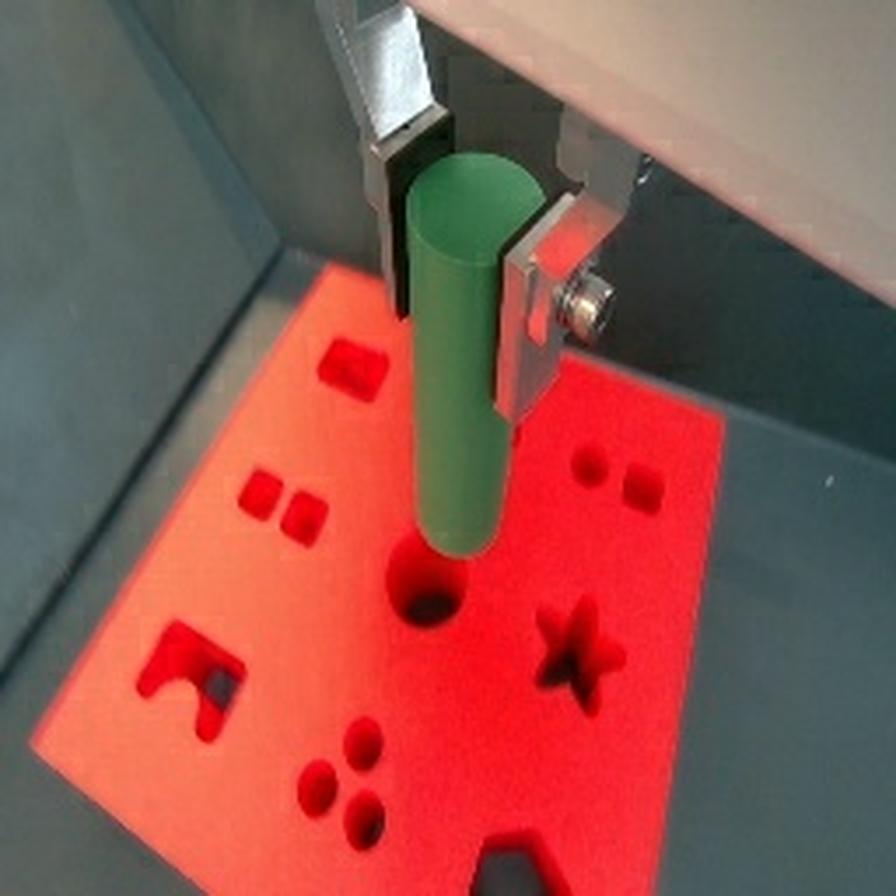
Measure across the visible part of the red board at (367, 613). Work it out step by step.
Real size ≈ 22.9 cm
Opposite edges: (160, 536), (678, 730)
Size in pixels = √((678 − 160)² + (730 − 536)²) = 553 px
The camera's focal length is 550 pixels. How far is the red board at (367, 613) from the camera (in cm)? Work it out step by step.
Distance from the camera = focal length × real size ÷ size in pixels = 550 × 22.9 ÷ 553 = 22.8 cm
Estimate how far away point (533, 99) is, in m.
0.289
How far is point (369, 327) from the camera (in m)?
0.302
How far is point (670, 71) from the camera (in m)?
0.067
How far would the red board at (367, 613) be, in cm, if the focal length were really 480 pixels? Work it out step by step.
Distance from the camera = focal length × real size ÷ size in pixels = 480 × 22.9 ÷ 553 = 19.9 cm
